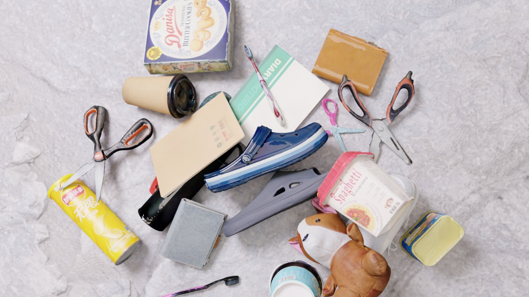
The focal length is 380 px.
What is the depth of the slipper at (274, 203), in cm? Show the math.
Edge pixels: (226, 221), (327, 174)
True size across the view ≈ 21.7 cm
Apparent size = √((327 - 226)² + (221 - 174)²) = 111 px
Distance from the camera = focal length × true size / apparent size = 380 × 21.7 / 111 = 74.3 cm
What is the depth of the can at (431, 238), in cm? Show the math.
Edge pixels: (451, 217), (411, 257)
True size across the view ≈ 10.6 cm
Apparent size = √((451 - 411)² + (257 - 217)²) = 57 px
Distance from the camera = focal length × true size / apparent size = 380 × 10.6 / 57 = 70.7 cm
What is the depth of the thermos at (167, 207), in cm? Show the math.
Edge pixels: (153, 228), (239, 143)
True size across the view ≈ 25.3 cm
Apparent size = √((239 - 153)² + (228 - 143)²) = 121 px
Distance from the camera = focal length × true size / apparent size = 380 × 25.3 / 121 = 79.5 cm
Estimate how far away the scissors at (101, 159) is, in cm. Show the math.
Edge pixels: (96, 105), (62, 189)
True size across the view ≈ 19.2 cm
Apparent size = √((96 - 62)² + (189 - 105)²) = 91 px
Distance from the camera = focal length × true size / apparent size = 380 × 19.2 / 91 = 80.2 cm
